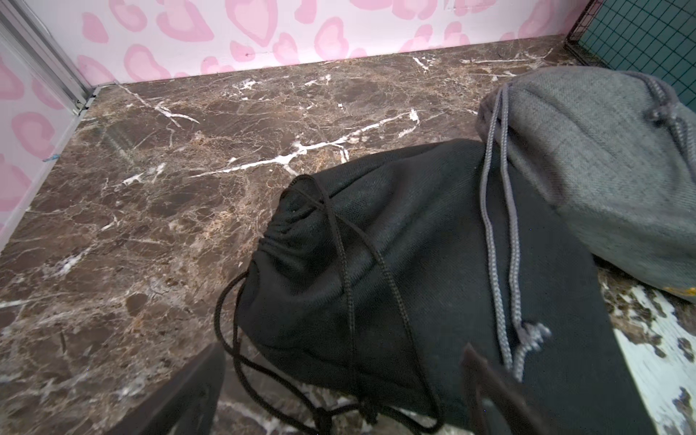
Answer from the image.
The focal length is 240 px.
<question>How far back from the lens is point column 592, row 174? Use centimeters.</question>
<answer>Approx. 13.4 cm</answer>
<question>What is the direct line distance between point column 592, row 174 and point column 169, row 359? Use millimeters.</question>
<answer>Approx. 284 mm</answer>
